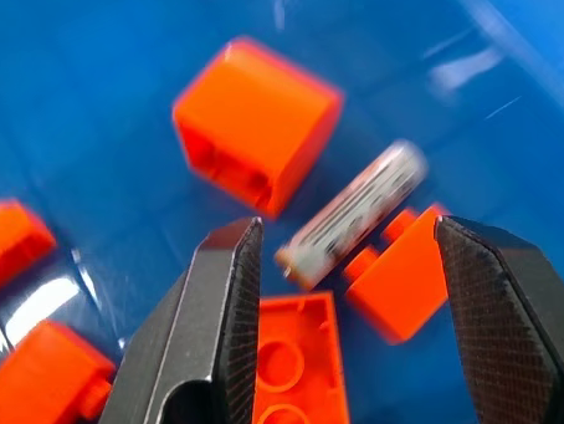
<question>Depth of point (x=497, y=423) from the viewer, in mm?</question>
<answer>approx. 76 mm</answer>
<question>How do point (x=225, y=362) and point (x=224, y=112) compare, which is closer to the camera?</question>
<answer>point (x=225, y=362)</answer>
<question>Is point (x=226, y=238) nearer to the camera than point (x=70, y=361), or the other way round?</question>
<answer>point (x=226, y=238)</answer>
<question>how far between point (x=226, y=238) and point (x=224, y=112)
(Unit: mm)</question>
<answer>approx. 44 mm</answer>
